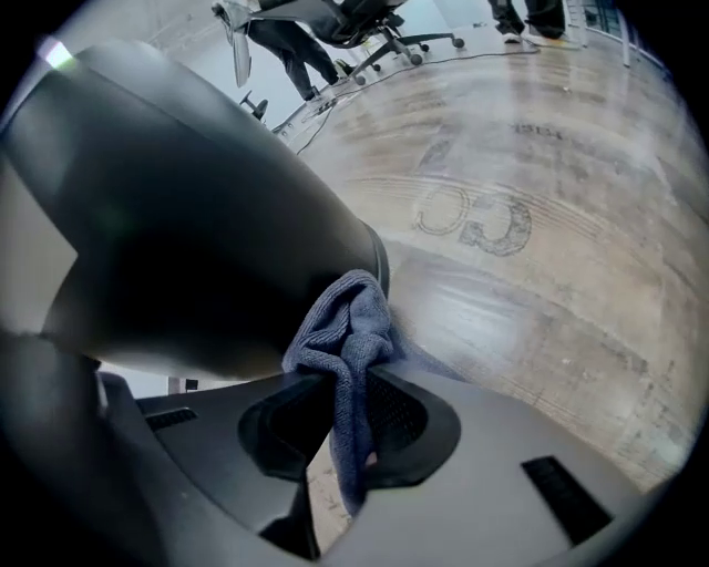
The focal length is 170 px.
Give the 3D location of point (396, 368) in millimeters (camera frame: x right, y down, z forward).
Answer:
(27, 53, 95)

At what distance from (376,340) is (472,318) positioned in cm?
7.6

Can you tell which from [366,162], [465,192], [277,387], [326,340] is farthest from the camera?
[366,162]

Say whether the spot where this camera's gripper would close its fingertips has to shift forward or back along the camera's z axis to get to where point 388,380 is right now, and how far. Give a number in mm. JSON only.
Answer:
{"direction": "back", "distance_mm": 28}

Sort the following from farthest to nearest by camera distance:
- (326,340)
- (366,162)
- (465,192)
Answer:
1. (366,162)
2. (465,192)
3. (326,340)

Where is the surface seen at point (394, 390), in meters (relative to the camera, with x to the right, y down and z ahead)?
(0.020, 0.052, 0.071)

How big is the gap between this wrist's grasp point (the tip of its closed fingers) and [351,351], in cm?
1.4

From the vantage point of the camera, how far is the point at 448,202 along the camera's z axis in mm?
149

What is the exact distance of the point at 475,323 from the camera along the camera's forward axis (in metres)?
0.107

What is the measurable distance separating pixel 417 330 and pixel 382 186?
0.190 meters

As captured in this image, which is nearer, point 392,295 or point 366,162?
point 392,295

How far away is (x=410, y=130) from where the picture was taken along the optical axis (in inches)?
8.86

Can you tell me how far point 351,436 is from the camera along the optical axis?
0.284 feet

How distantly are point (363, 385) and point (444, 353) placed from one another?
67mm

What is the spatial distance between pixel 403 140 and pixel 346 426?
369 mm

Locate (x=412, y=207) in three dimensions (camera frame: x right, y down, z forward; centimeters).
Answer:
(6.7, -8.3, 17.2)

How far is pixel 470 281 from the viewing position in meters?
0.118

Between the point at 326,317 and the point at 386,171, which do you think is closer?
the point at 326,317

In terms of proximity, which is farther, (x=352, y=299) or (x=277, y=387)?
(x=352, y=299)

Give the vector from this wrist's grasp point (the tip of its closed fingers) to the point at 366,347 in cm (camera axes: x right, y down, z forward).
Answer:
(1.6, -1.2, -0.6)

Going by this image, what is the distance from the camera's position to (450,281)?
12.7 centimetres

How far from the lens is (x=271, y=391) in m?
0.062

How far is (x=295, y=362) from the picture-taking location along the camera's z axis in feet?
0.312

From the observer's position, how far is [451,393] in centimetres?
5.9

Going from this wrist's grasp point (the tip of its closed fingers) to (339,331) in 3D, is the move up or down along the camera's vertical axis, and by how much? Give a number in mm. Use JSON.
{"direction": "up", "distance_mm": 22}

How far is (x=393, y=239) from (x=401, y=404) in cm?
15.0

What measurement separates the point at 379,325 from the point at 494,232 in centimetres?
12.6
